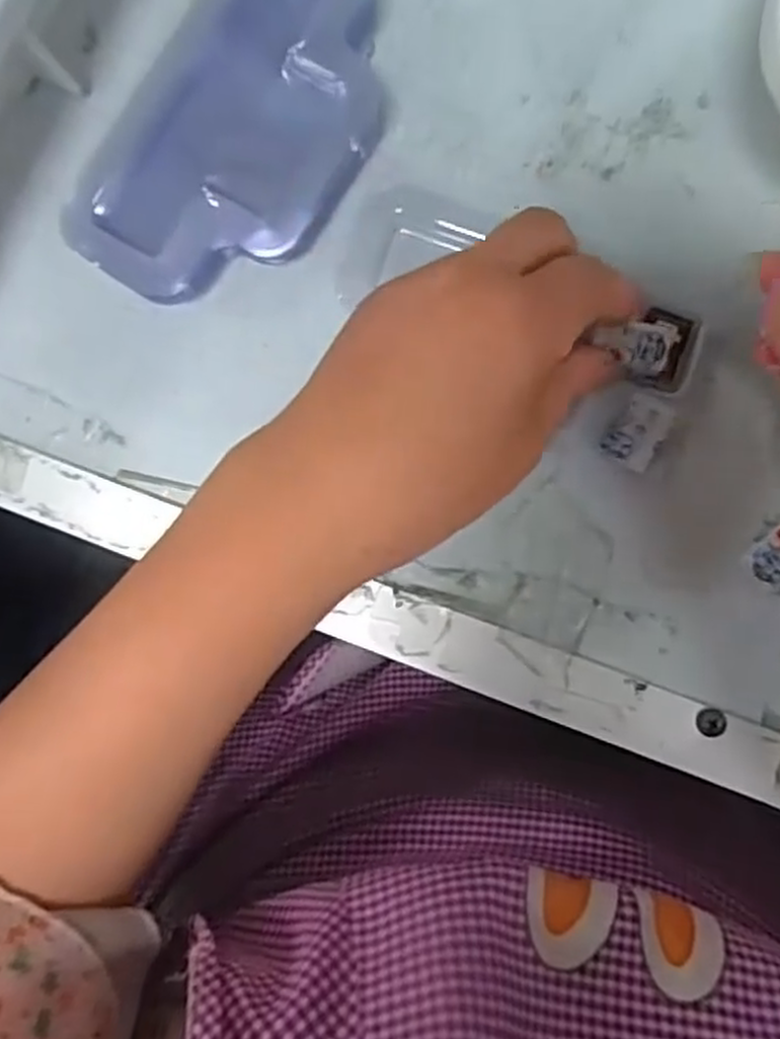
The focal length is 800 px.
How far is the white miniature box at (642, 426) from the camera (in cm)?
28.7
